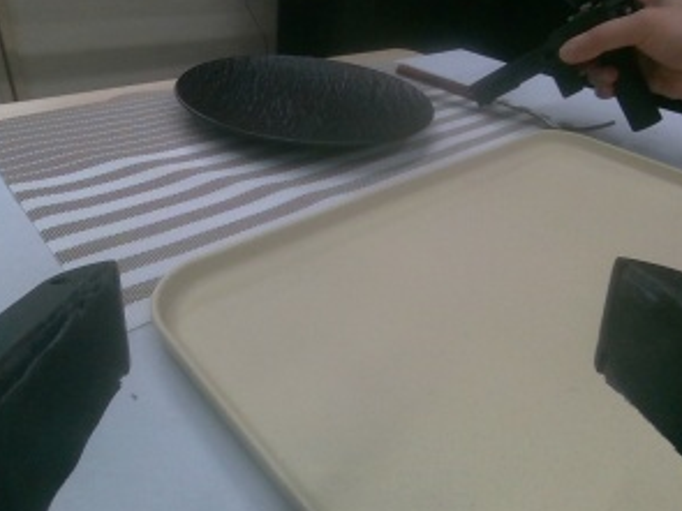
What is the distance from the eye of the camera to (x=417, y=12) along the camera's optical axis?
4.120ft

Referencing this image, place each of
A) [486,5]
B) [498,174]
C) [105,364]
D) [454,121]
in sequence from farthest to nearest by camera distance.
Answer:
[486,5] > [454,121] > [498,174] > [105,364]

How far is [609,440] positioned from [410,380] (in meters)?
0.074

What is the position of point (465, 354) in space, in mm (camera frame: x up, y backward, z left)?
(-42, -217, -52)

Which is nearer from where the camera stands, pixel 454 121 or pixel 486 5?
pixel 454 121

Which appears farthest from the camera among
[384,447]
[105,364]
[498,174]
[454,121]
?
[454,121]

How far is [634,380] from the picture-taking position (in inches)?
3.37

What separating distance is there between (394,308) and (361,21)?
1.348m

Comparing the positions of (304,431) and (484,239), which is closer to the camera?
(304,431)

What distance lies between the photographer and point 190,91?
0.389 metres

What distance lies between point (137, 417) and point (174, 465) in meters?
0.024

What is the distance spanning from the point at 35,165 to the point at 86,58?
4.241 ft

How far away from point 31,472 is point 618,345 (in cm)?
9.1

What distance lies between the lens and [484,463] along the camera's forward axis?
0.175m

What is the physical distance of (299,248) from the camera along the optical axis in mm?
262

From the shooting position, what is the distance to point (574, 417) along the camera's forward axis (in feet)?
0.647

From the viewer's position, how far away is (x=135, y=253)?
0.814 ft

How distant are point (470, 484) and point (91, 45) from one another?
156.4 centimetres

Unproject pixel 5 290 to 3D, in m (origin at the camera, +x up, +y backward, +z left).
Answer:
(-0.016, -0.215, 0.150)

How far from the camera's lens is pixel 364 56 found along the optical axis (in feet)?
2.271

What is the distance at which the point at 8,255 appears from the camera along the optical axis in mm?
234

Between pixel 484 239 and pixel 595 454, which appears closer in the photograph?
pixel 595 454

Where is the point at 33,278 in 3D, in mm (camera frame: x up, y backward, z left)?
(-11, -223, 143)
